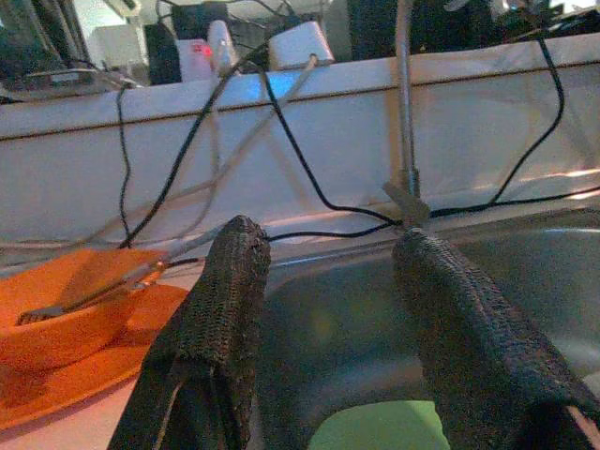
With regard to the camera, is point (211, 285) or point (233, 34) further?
point (233, 34)

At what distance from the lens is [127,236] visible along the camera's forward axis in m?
0.47

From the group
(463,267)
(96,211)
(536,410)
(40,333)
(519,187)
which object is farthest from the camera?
(519,187)

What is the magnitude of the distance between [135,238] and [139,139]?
12.9cm

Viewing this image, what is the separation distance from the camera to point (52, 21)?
21.93 inches

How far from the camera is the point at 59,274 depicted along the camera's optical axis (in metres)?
0.40

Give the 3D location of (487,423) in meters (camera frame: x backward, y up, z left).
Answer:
(-0.062, -0.031, -0.031)

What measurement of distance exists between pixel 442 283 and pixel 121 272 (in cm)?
38.4

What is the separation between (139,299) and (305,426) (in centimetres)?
22.5

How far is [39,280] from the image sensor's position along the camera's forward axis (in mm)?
389

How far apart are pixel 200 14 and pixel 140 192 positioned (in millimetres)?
253

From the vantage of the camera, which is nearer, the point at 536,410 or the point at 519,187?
the point at 536,410

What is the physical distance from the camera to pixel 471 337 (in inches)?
2.65

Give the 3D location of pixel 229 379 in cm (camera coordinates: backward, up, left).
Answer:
(-6.3, -2.4, 1.2)

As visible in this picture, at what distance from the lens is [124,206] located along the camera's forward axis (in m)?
0.49

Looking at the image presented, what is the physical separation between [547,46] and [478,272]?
0.60m

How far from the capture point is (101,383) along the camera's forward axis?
27.8cm

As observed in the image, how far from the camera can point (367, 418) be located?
1.392 feet

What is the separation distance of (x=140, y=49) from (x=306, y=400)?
512 millimetres

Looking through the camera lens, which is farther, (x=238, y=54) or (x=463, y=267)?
(x=238, y=54)

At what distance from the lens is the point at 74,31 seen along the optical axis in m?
0.57

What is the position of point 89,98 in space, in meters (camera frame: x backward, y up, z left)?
(-0.454, 0.159, 0.254)

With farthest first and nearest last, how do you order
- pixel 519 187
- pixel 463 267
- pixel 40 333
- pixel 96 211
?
pixel 519 187 > pixel 96 211 > pixel 40 333 > pixel 463 267
